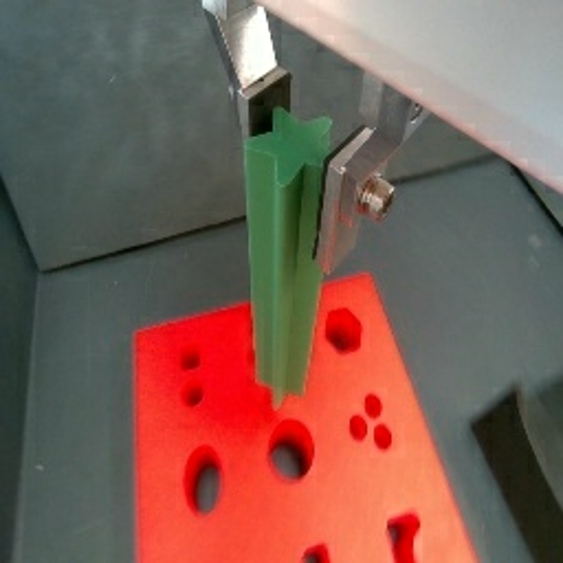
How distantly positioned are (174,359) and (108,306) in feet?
0.410

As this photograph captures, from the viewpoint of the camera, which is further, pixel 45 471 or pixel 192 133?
pixel 192 133

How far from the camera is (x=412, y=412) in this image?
0.284 metres

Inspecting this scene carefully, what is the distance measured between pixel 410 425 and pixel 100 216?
35.7 centimetres

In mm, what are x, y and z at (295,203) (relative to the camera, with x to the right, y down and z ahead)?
(8, -22, 127)

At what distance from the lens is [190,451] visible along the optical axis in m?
0.264

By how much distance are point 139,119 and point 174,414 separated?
24.8cm

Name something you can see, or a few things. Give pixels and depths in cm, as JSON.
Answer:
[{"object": "red block", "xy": [243, 473], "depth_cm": 25.9}]

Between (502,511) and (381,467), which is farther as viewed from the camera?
(502,511)

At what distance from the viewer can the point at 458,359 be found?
362 millimetres

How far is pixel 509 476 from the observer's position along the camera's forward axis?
29.5cm

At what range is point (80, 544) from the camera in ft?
0.908

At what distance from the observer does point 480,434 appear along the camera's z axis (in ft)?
1.049

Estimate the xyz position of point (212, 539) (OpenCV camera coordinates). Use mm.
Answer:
(-44, 135, 240)

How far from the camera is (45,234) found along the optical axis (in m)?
0.379

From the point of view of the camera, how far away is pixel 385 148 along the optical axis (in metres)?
0.111

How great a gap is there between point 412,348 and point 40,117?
0.431 m

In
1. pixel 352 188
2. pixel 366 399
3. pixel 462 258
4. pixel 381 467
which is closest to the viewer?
pixel 352 188
